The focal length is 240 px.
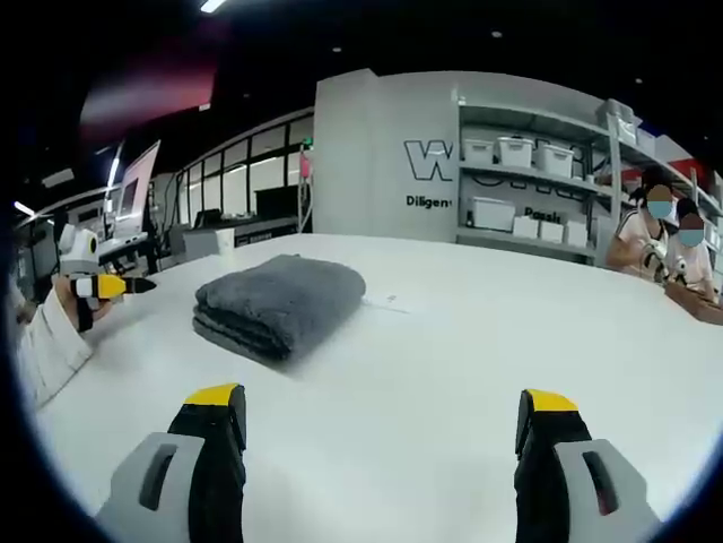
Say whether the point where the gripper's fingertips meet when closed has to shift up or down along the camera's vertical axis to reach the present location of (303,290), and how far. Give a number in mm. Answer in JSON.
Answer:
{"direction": "up", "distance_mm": 46}

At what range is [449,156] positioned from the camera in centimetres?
221.2

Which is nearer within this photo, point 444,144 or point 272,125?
point 444,144

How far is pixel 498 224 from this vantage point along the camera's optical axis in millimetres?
1909

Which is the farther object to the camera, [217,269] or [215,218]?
[215,218]

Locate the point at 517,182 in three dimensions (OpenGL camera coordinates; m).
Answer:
(1.479, 1.026, -2.007)

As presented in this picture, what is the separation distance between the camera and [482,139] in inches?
77.47

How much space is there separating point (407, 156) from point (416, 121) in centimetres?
44.3

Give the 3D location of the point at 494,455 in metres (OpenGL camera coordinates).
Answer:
(0.081, -0.119, -0.116)

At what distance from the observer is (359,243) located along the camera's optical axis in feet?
2.80

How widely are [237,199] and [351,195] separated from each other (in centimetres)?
310.0

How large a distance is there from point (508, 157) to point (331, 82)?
92.38 inches

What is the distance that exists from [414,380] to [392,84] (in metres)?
3.06

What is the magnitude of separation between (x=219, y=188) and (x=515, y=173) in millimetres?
5606

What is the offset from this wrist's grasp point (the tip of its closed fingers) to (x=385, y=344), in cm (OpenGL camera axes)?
(0.0, -1.4, -13.0)

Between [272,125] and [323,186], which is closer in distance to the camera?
[323,186]

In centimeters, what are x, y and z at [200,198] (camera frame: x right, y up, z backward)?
(-453.5, 215.8, -470.4)

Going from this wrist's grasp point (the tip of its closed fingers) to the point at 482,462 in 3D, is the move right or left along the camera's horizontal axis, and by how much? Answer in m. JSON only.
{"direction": "right", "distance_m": 0.060}

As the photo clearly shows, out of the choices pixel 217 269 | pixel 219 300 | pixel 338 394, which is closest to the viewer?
pixel 338 394

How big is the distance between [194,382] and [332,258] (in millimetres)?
502

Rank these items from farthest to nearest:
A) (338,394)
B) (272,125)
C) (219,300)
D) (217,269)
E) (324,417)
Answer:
(272,125)
(217,269)
(219,300)
(338,394)
(324,417)

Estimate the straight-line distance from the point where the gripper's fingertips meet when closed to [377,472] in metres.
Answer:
0.07

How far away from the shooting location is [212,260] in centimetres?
63.0

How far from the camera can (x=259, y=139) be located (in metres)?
3.58

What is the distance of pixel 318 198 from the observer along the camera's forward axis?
108.22 inches

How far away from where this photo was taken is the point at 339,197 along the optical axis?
2.69 m

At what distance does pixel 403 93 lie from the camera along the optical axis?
209.8 cm
